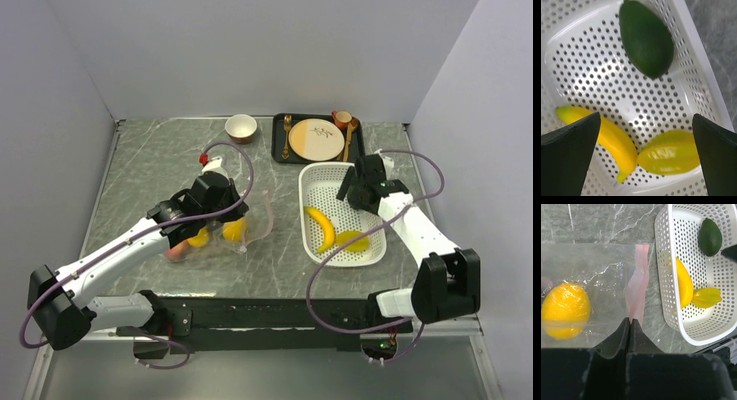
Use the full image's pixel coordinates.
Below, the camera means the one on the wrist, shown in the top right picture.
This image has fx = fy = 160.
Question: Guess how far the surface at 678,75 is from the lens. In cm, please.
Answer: 23.2cm

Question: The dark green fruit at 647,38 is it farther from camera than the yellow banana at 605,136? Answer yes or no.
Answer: No

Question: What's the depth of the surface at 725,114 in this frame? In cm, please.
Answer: 15.6cm

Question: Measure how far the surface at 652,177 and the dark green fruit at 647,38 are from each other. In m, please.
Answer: 0.232m

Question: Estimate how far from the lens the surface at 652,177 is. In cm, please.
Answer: 28.2cm

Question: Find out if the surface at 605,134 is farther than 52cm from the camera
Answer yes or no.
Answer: No

